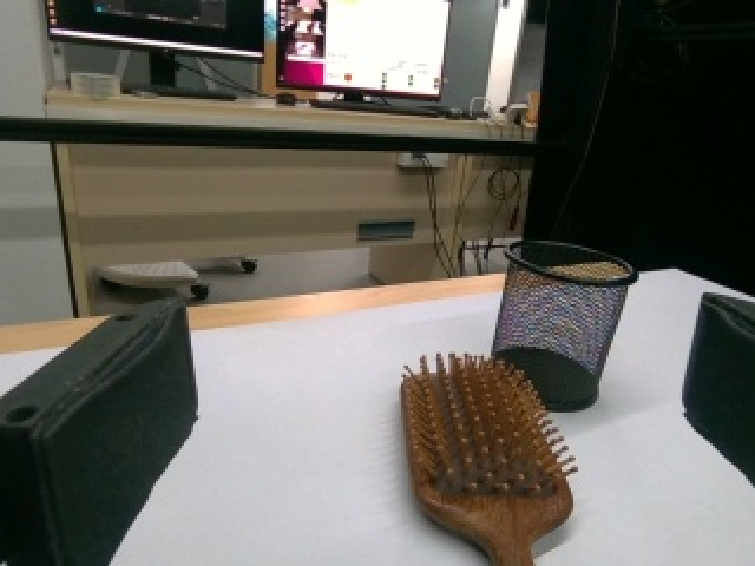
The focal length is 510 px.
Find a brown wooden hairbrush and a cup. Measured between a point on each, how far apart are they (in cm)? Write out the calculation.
Brown wooden hairbrush: pixel (489, 465), depth ≈ 25.0 cm
Cup: pixel (567, 284), depth ≈ 31.9 cm
Gap across the image ≈ 10.8 cm
Depth gap = 31.9 - 25.0 = 6.9 cm
Straight-line distance = sqrt(gap across the image^2 + depth gap^2) = sqrt(10.8^2 + 6.9^2) = 12.8 cm
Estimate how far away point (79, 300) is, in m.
1.308
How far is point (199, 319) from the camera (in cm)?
47.7
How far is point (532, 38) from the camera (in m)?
2.649
